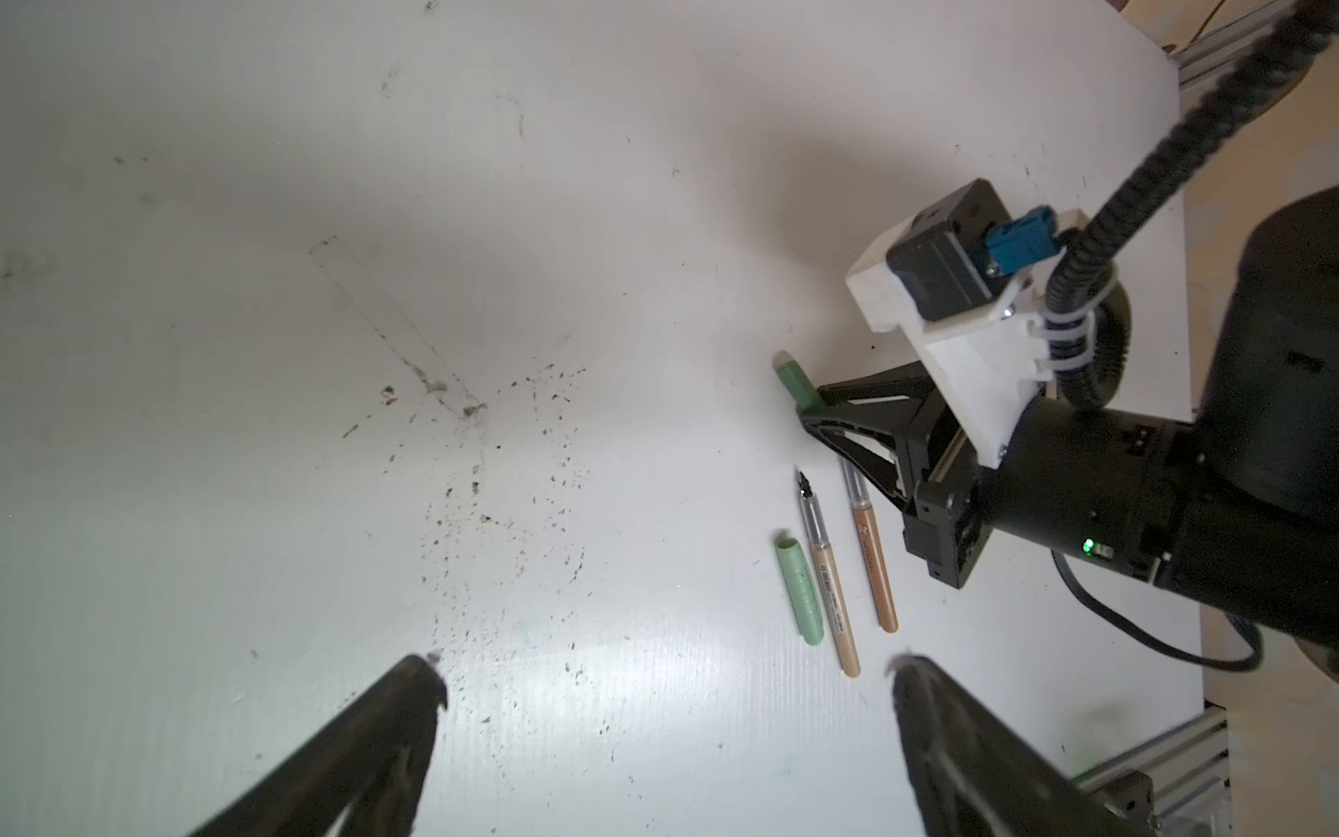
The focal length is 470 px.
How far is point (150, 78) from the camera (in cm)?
16.6
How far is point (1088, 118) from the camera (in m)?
0.462
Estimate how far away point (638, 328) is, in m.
0.242
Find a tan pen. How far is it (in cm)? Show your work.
Pixel: (820, 547)
Endpoints: (801, 473), (852, 677)
Span in pixels = √((852 - 801)² + (677 - 473)²) = 210 px
Actual span ≈ 12.5 cm
Depth = focal length · actual span / span in pixels = 470 · 12.5 / 210 = 28.0 cm
